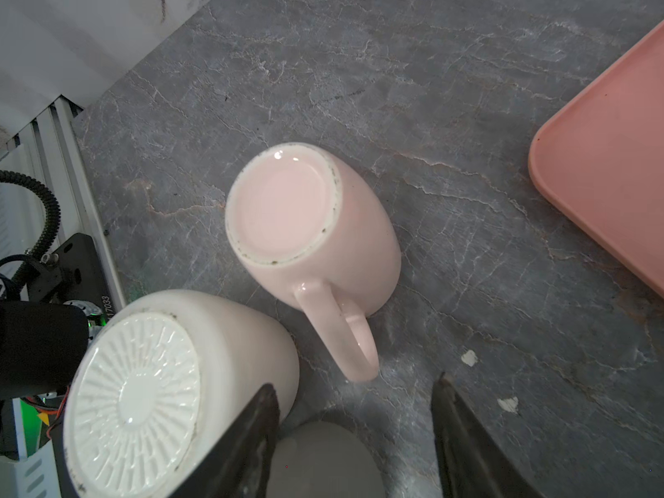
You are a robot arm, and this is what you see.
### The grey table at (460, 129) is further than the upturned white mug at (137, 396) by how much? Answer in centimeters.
7.4 centimetres

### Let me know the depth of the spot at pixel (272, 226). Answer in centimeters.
11.3 centimetres

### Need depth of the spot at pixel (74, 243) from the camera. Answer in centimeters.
28.6 centimetres

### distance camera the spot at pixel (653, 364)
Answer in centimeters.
14.0 centimetres

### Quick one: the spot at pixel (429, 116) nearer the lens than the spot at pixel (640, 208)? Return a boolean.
false

